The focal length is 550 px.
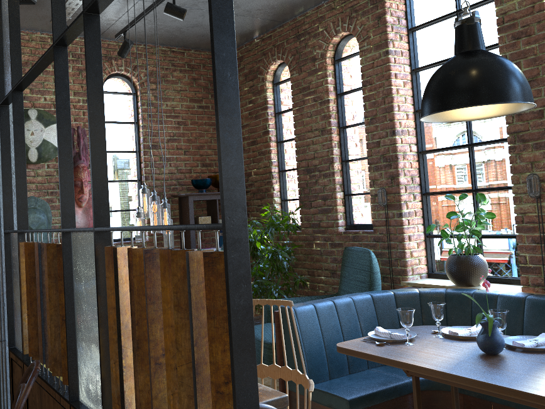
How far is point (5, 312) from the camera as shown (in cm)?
345

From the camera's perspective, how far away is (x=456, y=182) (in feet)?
14.7

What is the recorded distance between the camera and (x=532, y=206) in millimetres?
3733

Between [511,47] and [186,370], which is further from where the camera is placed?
[511,47]

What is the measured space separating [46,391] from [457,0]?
3945 millimetres

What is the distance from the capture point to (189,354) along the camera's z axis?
3.92 feet

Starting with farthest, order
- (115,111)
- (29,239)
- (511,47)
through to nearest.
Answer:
1. (115,111)
2. (511,47)
3. (29,239)

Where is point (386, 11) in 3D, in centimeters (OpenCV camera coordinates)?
(91, -157, 457)

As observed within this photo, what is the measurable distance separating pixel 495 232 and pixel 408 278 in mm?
726

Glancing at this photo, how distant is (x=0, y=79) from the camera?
8.95ft

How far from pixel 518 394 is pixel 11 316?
234 centimetres

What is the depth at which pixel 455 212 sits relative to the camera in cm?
417

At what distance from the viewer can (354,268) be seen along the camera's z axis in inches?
180

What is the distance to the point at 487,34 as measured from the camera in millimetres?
4212

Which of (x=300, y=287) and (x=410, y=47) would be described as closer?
(x=410, y=47)

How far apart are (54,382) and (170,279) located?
45.9 inches

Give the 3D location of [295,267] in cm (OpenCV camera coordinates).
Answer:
(22, 62, 563)

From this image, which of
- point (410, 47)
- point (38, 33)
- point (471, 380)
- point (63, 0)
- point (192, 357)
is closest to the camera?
point (192, 357)

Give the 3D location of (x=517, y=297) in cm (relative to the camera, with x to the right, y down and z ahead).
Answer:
(151, 58, 368)

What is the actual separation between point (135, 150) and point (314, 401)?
134 inches

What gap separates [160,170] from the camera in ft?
19.2

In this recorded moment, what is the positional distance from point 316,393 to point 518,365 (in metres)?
1.17

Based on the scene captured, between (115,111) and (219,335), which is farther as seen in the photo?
(115,111)
